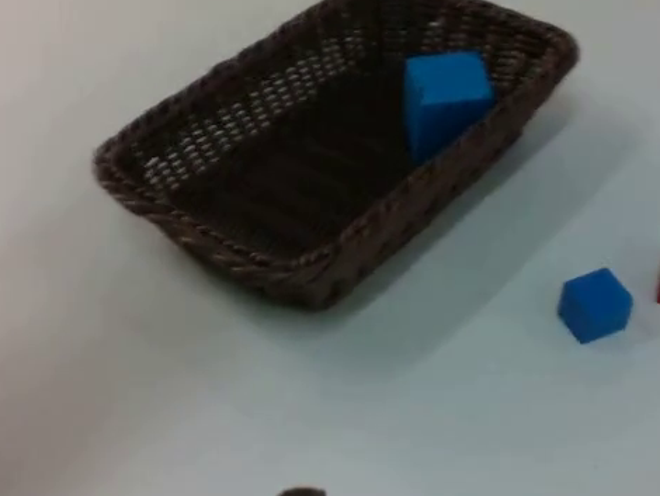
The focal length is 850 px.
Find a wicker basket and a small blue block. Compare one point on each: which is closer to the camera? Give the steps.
Wicker basket: at (273, 167), depth ≈ 60.5 cm
Small blue block: at (594, 304), depth ≈ 47.9 cm
Depths: 47.9 < 60.5
Closer: small blue block
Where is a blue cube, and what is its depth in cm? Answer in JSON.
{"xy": [447, 86], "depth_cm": 56.9}
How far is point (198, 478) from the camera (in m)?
0.448
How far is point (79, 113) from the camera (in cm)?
67.5
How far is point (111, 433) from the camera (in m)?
0.470
